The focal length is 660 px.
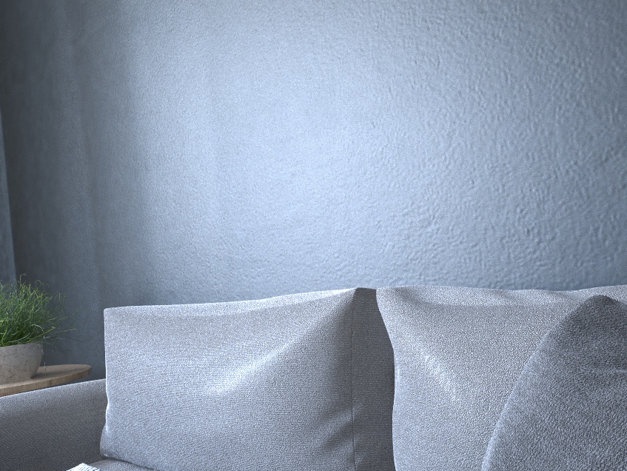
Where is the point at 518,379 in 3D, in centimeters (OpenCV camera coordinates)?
(25, 17, 79)

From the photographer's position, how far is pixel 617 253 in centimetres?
114

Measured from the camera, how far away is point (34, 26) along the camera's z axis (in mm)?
2565

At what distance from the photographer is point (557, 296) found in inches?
37.0

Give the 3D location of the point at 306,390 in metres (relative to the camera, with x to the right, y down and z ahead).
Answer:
(-0.01, 0.27, 1.15)

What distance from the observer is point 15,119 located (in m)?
2.70

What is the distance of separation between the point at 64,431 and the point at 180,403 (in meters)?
0.47

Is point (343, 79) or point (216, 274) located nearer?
point (343, 79)

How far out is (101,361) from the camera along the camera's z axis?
230 cm

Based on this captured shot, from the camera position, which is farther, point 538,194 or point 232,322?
point 232,322

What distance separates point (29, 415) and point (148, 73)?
1.07m

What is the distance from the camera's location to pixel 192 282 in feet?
6.37

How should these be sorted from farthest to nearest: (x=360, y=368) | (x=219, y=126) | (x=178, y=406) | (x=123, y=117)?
(x=123, y=117)
(x=219, y=126)
(x=178, y=406)
(x=360, y=368)

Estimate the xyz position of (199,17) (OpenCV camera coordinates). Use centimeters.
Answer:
(-32, -62, 188)

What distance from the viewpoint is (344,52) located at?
153 centimetres

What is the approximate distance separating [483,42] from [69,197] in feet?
5.51

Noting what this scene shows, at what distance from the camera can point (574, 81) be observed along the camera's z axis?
1.18m

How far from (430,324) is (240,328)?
1.47 feet

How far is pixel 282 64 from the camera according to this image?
5.47ft

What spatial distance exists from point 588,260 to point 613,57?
1.15 ft

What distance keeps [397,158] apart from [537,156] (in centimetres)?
31

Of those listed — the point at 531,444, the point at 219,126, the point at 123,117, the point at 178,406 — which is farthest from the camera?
the point at 123,117

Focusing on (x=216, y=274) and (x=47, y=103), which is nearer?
(x=216, y=274)
